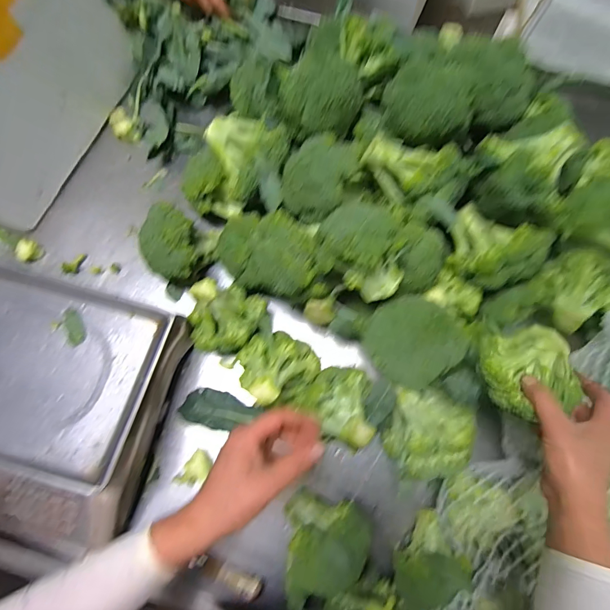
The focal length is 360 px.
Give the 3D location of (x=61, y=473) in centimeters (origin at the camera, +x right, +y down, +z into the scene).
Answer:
(-30.5, 21.2, 47.4)

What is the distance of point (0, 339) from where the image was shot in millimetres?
520

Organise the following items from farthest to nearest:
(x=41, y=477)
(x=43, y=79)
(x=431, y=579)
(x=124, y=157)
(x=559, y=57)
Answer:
(x=559, y=57)
(x=124, y=157)
(x=43, y=79)
(x=41, y=477)
(x=431, y=579)

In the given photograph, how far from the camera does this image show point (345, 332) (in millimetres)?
556

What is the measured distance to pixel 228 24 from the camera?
28.95 inches

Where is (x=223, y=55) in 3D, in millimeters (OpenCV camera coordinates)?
(-162, -504, 731)

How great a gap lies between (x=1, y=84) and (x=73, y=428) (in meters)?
0.504

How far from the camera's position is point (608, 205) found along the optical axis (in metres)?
0.455

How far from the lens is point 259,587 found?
50.5 cm

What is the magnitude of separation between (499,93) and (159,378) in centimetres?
62.8

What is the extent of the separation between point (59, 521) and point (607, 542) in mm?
638

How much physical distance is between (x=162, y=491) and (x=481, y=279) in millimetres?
580

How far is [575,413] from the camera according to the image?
396 millimetres

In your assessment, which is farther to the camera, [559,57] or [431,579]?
[559,57]

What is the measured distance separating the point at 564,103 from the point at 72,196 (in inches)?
34.25

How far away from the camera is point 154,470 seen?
56.8cm

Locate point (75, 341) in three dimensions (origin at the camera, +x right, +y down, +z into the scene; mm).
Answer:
(-319, 51, 521)

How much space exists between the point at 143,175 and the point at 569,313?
75.5 centimetres

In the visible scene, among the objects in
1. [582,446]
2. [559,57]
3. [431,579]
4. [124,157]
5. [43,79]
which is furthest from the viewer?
[559,57]

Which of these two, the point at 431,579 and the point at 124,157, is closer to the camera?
the point at 431,579

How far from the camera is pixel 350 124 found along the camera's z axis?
0.528 metres

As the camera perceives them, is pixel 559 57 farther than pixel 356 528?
Yes

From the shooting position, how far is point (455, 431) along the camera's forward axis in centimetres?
47.1
